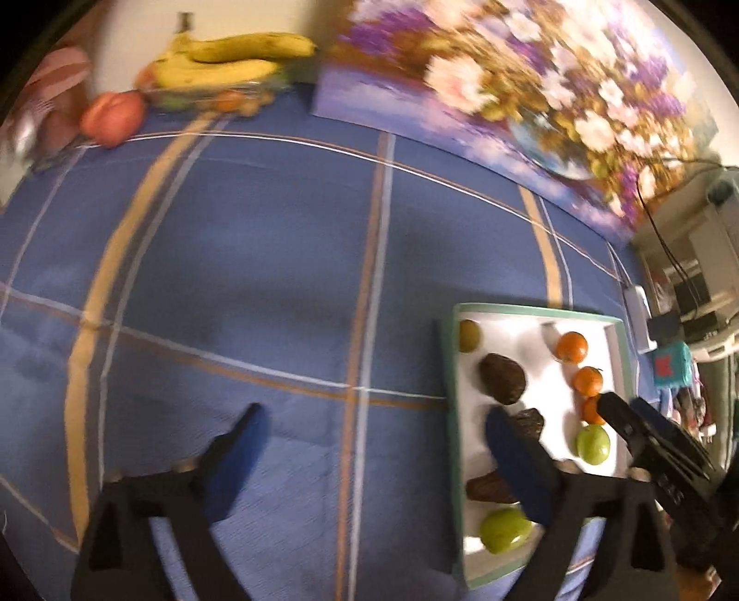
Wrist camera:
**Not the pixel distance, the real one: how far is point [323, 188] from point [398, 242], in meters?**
0.09m.

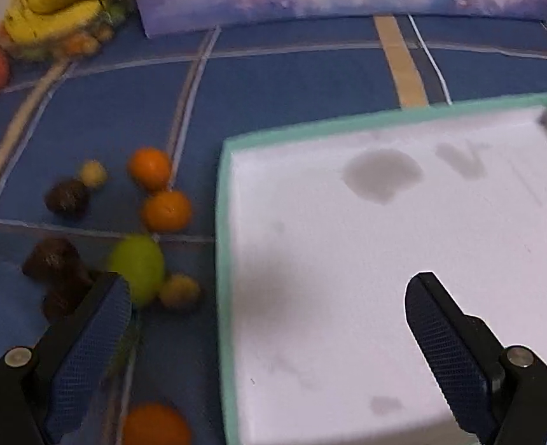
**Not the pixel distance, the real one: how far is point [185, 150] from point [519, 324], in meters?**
0.29m.

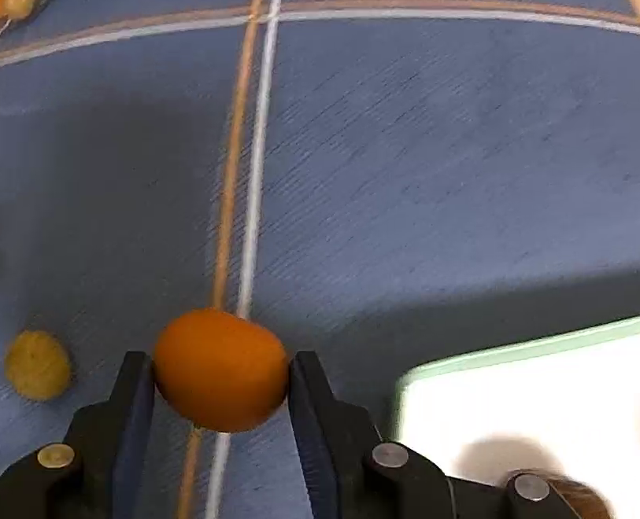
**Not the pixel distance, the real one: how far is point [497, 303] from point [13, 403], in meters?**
0.18m.

